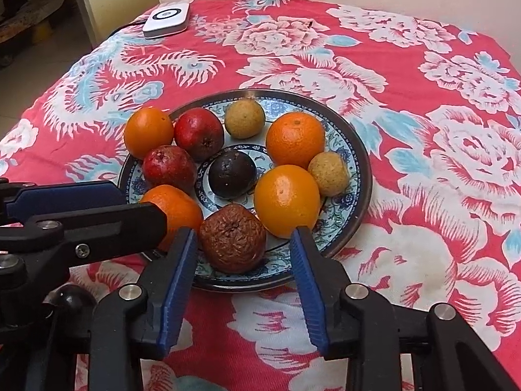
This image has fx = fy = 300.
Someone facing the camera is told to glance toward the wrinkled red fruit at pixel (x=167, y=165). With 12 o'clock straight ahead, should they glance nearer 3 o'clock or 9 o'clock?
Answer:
3 o'clock
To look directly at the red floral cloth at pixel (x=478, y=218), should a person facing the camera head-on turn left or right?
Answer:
left
